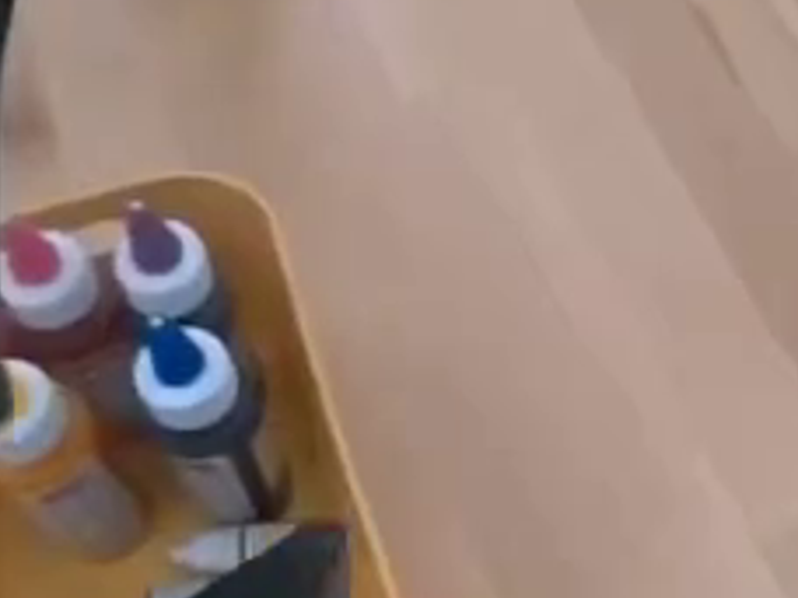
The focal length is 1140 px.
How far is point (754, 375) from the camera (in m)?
0.44
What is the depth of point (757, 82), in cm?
50.4
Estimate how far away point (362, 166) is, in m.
0.48
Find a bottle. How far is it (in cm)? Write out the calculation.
Pixel: (40, 459)
Opposite edges: (22, 500), (93, 432)
Apparent size = √((93 − 22)² + (500 − 432)²) = 98 px
Physical size ≈ 3.1 cm
Distance = focal length × physical size ÷ apparent size = 1140 × 3.1 ÷ 98 = 36.1 cm
